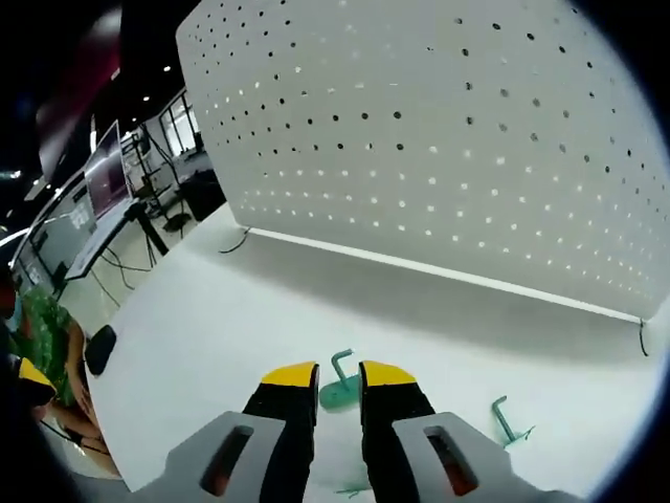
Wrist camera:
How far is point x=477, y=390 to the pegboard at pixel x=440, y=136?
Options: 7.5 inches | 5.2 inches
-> 7.5 inches
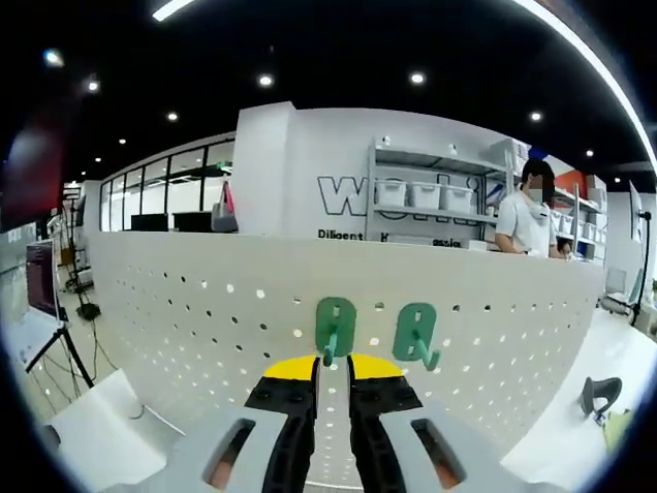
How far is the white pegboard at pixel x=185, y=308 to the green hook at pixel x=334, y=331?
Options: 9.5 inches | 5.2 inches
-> 5.2 inches
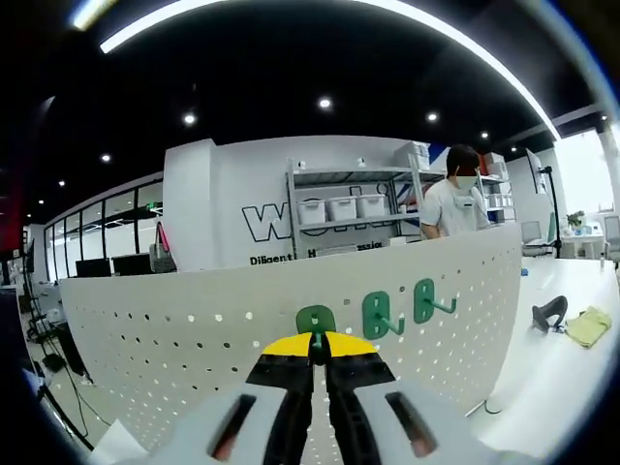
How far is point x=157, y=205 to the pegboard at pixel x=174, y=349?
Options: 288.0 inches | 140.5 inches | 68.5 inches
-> 140.5 inches
